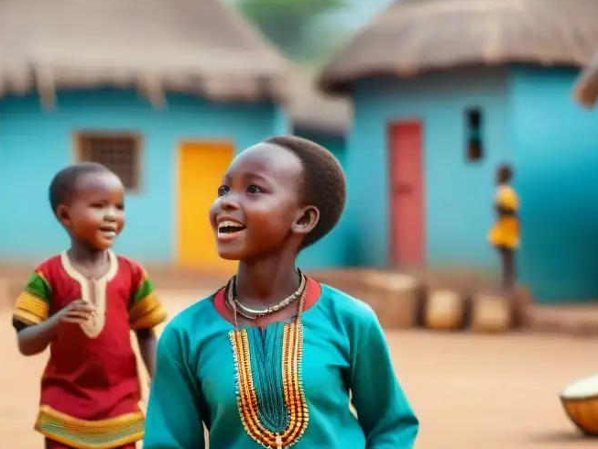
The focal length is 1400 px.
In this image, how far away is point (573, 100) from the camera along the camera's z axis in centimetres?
1619

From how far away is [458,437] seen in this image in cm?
736

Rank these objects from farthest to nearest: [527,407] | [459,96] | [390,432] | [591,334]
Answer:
1. [459,96]
2. [591,334]
3. [527,407]
4. [390,432]

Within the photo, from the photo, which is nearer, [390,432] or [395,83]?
[390,432]

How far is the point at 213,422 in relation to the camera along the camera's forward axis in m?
2.56

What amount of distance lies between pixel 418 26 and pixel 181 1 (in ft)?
18.2

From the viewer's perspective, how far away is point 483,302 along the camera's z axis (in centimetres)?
1497

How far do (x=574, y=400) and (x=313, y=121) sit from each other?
1593 centimetres

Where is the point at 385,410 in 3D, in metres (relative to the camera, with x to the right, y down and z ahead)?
(0.16, 0.35, 2.64)

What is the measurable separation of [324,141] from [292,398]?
68.7 feet

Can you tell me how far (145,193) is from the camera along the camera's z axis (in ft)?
65.2

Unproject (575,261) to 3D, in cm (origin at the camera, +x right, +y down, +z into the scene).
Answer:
(332, 44, 1669)

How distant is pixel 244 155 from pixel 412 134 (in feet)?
50.6

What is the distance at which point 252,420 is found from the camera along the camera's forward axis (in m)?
2.52

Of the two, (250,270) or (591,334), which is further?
(591,334)

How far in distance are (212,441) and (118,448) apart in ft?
4.85

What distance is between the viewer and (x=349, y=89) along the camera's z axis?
1883cm

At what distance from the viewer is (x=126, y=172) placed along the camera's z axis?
19985mm

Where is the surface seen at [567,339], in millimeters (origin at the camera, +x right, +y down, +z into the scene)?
(2619, 1121, 13557)

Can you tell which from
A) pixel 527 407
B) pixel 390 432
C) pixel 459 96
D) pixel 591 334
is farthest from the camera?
pixel 459 96

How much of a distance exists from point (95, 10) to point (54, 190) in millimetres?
17454

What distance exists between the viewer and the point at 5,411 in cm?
872

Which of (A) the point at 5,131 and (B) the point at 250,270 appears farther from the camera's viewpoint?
(A) the point at 5,131
